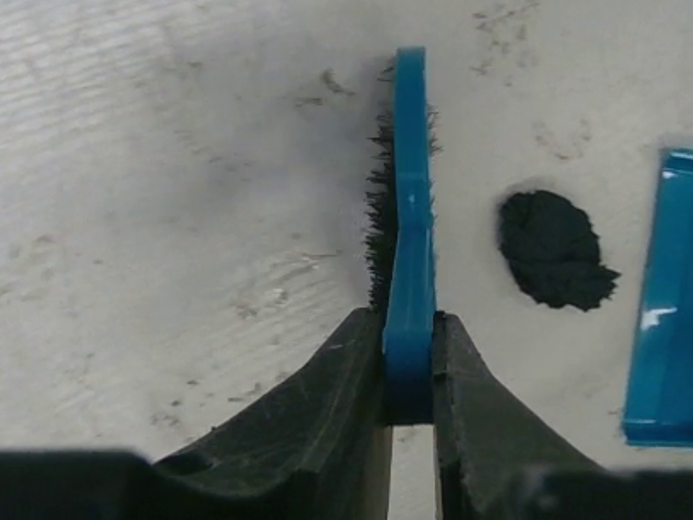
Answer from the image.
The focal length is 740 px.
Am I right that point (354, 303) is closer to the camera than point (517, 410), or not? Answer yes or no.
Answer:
no
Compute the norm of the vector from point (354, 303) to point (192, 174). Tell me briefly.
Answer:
The distance is about 7.4 cm.
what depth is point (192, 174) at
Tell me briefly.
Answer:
Somewhere near 25.3 cm.
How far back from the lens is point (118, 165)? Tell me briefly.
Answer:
About 24.8 cm from the camera.
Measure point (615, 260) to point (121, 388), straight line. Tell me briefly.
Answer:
That's roughly 19.5 cm.
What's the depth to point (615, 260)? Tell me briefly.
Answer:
That's 29.3 cm.
